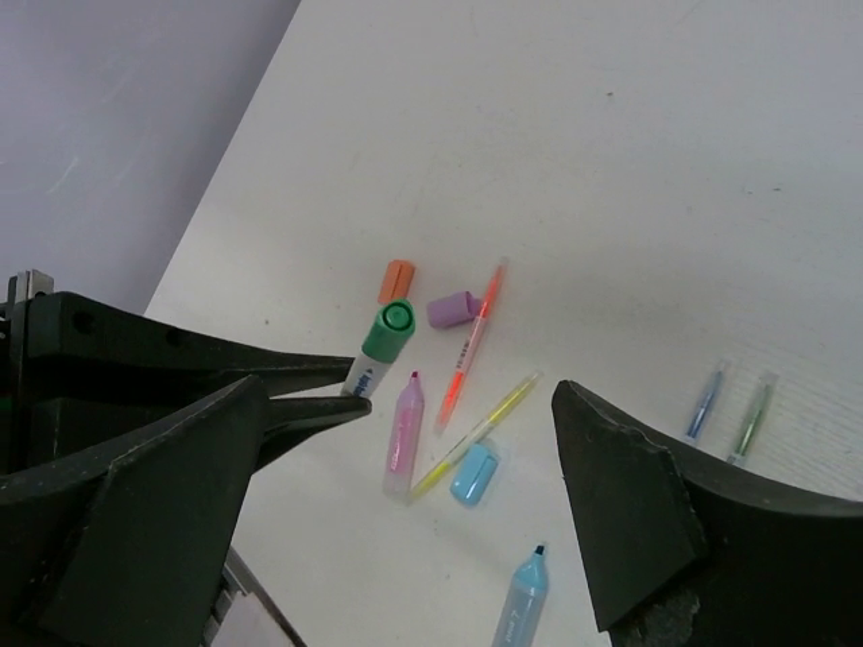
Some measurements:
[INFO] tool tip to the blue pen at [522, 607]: 27.7 cm.
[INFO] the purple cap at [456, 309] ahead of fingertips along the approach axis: 20.8 cm.
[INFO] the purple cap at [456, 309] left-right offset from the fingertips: 2.5 cm right.
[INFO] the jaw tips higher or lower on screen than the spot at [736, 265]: Lower.
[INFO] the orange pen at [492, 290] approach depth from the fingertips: 22.2 cm.
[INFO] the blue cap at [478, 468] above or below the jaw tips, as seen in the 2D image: Below.
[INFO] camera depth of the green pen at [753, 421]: 31.8 cm.
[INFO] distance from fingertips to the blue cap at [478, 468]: 26.2 cm.
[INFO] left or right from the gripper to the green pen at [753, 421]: Right.
